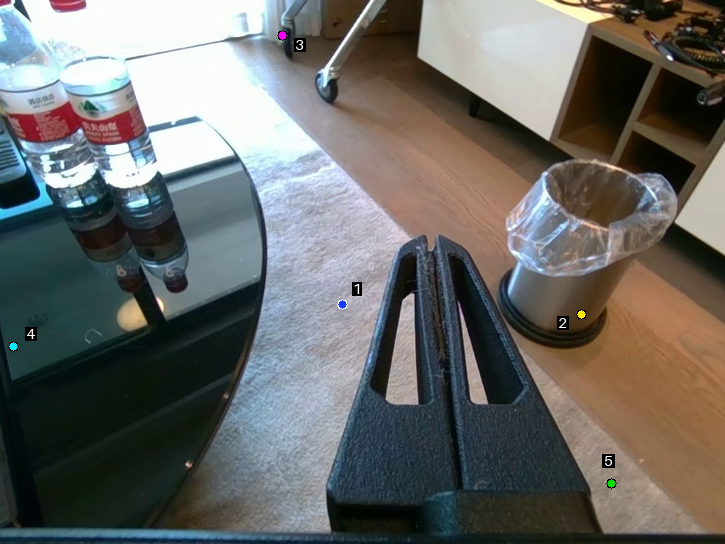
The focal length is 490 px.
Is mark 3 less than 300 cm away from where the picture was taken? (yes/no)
Yes
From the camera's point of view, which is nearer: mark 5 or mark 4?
Mark 4
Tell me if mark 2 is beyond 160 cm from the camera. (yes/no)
No
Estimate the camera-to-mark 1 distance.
104.5 cm
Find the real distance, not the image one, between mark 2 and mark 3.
162.0 cm
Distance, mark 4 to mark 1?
68.8 cm
